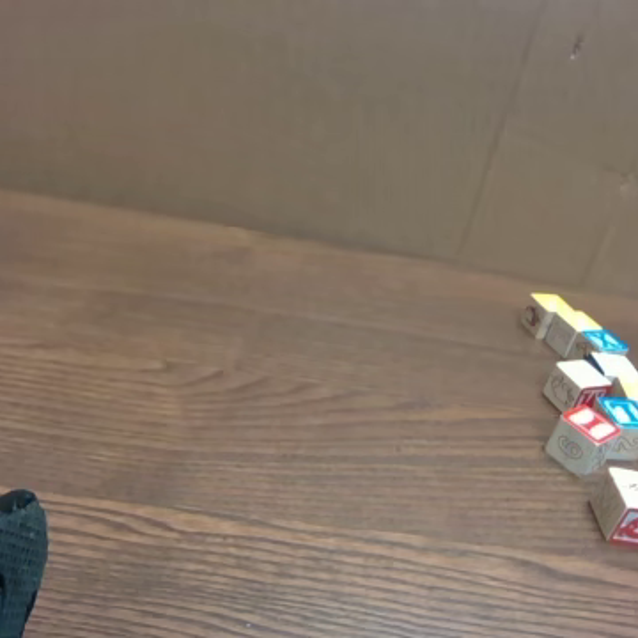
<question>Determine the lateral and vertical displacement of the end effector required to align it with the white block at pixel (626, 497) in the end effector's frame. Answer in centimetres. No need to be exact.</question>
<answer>16 cm to the right; 15 cm down.</answer>
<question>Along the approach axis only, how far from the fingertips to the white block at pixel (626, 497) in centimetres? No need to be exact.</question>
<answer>17 cm.</answer>
